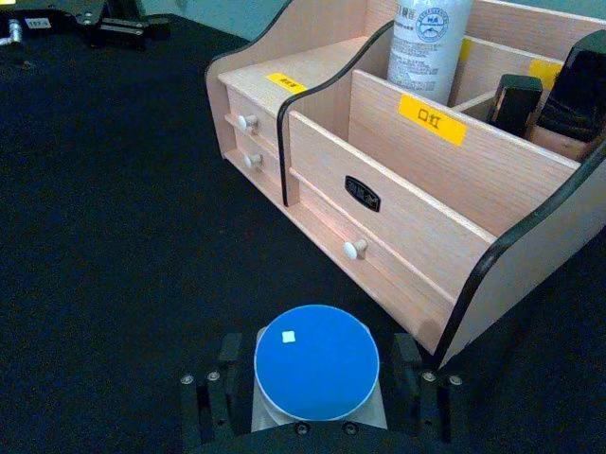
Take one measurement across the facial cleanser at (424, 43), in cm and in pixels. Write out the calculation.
Physical span ~ 4.2 cm
Edge pixels: (393, 36), (458, 52)
Span in pixels = sqrt((458 - 393)**2 + (52 - 36)**2) = 67 px
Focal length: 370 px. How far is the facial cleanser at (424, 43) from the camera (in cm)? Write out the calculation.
Depth = focal length * physical span / span in pixels = 370 * 4.2 / 67 = 23.2 cm
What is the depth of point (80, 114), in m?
0.463
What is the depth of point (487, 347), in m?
0.222
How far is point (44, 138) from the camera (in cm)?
42.1
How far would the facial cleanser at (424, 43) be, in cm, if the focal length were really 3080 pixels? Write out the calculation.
Depth = focal length * physical span / span in pixels = 3080 * 4.2 / 67 = 193.1 cm
